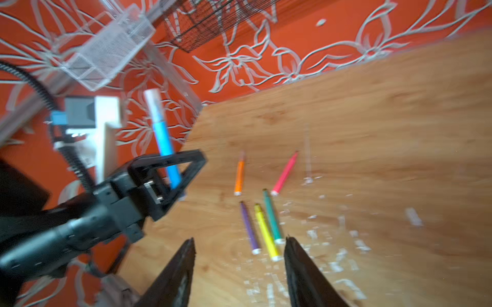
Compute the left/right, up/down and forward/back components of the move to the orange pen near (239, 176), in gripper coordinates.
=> 0.1 centimetres right, 20.5 centimetres down, 34.8 centimetres forward
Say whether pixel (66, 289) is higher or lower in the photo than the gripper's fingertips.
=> lower
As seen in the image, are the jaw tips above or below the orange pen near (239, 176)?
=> below
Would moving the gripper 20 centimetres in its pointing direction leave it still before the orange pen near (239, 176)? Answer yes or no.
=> yes
